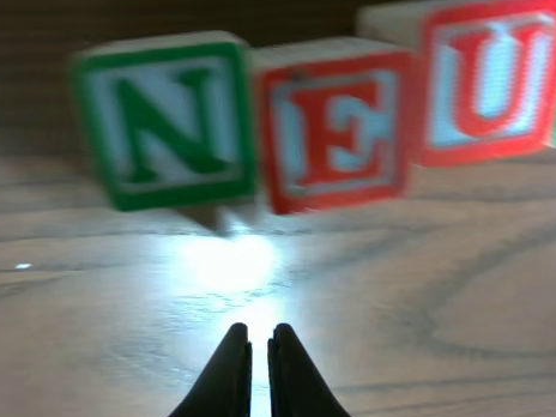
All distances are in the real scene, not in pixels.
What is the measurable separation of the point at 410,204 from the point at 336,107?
0.199 ft

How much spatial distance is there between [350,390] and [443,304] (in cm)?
5.0

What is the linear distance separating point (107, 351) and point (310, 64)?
0.369ft

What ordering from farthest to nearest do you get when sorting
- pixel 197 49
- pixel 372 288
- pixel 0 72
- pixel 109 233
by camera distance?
pixel 372 288
pixel 109 233
pixel 0 72
pixel 197 49

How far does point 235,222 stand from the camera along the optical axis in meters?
0.113

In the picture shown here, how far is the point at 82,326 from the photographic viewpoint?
120mm

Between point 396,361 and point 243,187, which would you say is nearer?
point 243,187

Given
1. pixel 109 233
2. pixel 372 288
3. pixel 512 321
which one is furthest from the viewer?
pixel 512 321

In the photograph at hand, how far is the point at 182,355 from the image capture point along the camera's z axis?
0.435 ft

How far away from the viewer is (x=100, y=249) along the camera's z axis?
0.109 meters

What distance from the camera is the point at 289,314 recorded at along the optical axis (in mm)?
132

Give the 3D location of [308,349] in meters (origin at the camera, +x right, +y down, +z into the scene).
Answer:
(0.011, 0.051, 0.141)

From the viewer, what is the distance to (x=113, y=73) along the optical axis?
0.062 metres

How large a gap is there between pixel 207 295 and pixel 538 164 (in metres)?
0.110

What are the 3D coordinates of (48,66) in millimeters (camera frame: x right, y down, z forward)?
(-53, -33, 86)

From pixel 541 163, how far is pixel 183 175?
0.111 meters

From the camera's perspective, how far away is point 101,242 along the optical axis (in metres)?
0.108

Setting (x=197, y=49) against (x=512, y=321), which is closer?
(x=197, y=49)

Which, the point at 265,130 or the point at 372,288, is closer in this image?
the point at 265,130

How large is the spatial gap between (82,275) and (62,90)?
0.053 meters

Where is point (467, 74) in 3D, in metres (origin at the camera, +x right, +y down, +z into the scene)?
(0.035, -0.025, 0.073)

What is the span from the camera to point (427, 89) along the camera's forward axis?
7.3 cm

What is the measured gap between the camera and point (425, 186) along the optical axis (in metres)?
0.119
